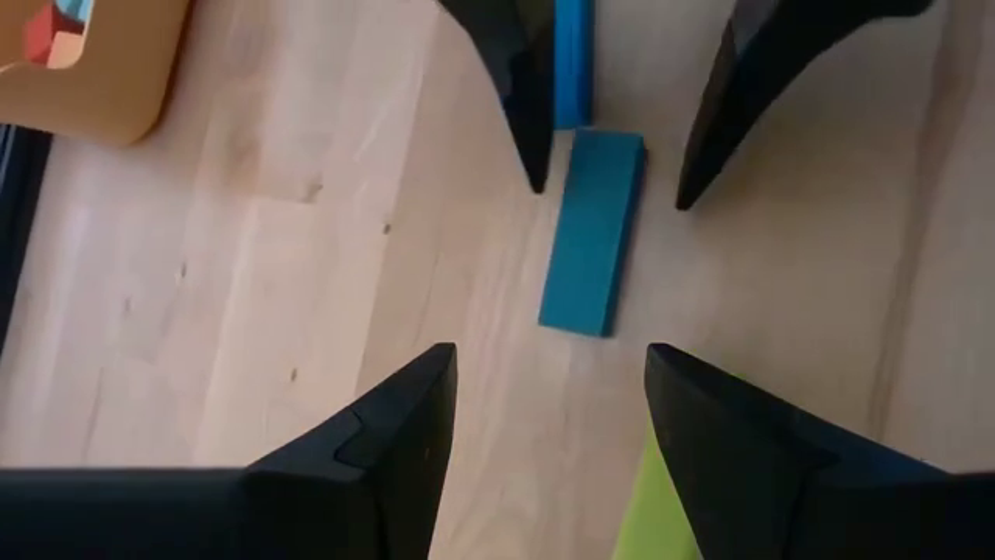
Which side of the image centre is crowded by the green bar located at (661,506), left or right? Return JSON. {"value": "right"}
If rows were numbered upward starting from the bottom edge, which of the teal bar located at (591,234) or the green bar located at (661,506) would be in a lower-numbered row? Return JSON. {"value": "the green bar"}
